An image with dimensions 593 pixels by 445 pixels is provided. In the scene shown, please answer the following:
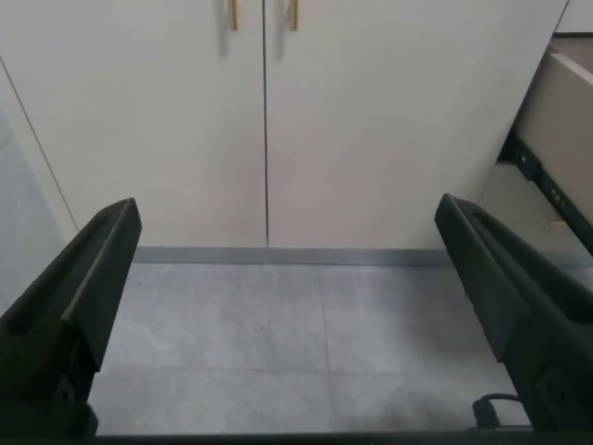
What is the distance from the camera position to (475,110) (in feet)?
2.287

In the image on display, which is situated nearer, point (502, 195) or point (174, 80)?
point (174, 80)

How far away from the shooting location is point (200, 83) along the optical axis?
636 mm

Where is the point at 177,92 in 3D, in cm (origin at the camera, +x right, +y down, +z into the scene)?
(-19.5, -21.4, 64.4)

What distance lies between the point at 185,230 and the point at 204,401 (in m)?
0.351

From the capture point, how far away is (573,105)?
0.599m

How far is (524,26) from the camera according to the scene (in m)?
0.607

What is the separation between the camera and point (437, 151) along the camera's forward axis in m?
0.751

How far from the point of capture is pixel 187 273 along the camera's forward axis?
3.207ft

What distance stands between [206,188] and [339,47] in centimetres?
35.7

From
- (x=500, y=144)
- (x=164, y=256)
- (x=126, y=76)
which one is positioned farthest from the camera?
(x=164, y=256)

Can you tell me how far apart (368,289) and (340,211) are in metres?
0.240

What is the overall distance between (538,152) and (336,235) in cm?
39.8

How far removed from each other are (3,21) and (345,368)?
846 mm

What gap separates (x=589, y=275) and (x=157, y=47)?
1.080 metres

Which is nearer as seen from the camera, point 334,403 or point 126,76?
point 126,76

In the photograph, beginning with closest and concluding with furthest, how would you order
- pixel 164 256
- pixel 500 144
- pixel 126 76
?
pixel 126 76 < pixel 500 144 < pixel 164 256

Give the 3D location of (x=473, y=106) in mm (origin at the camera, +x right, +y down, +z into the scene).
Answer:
(294, -193, 693)

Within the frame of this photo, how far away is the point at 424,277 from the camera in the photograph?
3.321 feet

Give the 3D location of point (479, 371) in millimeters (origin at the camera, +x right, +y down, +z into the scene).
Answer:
(373, 304, 843)

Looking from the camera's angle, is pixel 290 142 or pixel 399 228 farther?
pixel 399 228

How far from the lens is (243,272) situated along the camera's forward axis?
0.991 meters

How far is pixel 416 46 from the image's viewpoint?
0.617 metres
